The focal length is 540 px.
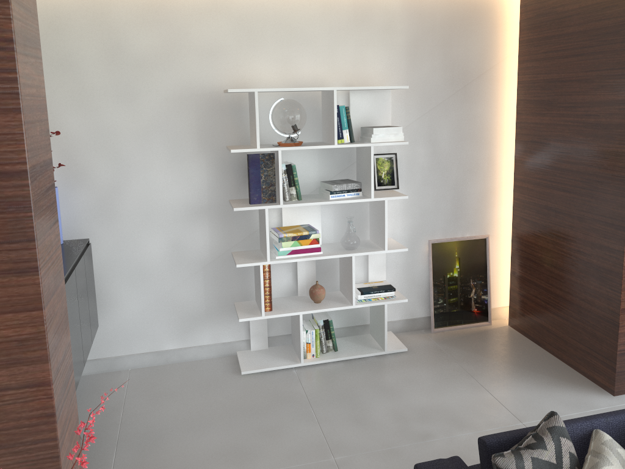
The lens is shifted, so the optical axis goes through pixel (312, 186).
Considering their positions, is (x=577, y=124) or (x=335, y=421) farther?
(x=577, y=124)

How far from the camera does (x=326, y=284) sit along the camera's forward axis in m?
3.85

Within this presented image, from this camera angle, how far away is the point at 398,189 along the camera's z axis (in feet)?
12.7

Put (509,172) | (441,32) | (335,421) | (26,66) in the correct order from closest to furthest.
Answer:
(26,66) < (335,421) < (441,32) < (509,172)

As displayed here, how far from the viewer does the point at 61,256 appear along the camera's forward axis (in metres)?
0.67

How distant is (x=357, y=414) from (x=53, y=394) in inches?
106

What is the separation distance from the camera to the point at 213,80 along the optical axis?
11.3ft

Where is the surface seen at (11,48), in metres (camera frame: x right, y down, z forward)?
(-0.30, -0.14, 0.53)

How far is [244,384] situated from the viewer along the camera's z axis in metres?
3.37

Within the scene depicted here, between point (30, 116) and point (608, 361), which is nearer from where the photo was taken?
point (30, 116)

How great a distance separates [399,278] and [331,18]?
1.91 meters

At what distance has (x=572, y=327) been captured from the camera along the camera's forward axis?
3440mm

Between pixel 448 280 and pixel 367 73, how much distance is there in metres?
1.66

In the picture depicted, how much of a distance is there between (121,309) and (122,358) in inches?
13.1

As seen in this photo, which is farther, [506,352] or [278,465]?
[506,352]

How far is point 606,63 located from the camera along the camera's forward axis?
120 inches

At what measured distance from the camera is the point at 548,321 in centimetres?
367

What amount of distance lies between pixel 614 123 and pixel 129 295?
123 inches

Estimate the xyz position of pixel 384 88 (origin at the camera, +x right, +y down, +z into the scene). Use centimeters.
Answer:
(46, -62, 341)

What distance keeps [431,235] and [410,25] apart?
59.6 inches

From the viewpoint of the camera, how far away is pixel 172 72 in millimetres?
3386

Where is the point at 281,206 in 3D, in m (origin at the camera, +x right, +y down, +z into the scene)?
(-0.19, 0.12, 3.37)

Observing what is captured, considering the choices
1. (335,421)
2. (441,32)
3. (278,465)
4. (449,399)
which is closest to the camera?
(278,465)
